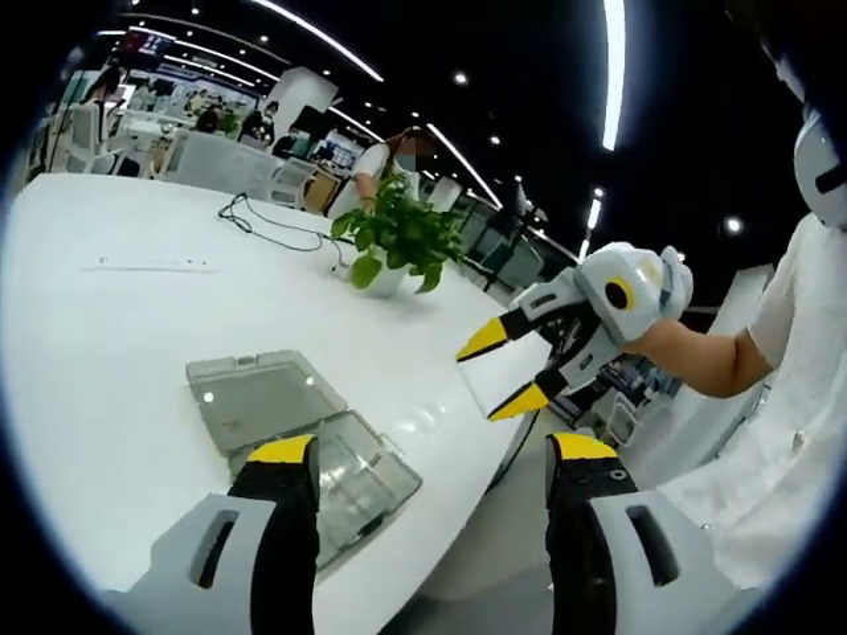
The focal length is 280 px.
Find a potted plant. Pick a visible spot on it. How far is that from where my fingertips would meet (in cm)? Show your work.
Where the fingertips would meet: at (437, 446), depth ≈ 11.6 cm
Potted plant: at (401, 238), depth ≈ 66.1 cm
Ahead = object depth - fingertip depth = 66.1 - 11.6 = 54.5 cm
Right of the fingertips ≈ -7.3 cm
Down from the fingertips ≈ -24.6 cm
Straight-line distance = √(ahead² + right² + down²) = √(54.5² + (-7.3)² + (-24.6)²) = 60.2 cm
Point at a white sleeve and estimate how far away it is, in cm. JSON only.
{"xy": [372, 162], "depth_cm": 143.3}
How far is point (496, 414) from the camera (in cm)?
20.5
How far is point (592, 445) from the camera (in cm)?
8.2
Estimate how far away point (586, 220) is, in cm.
430.3
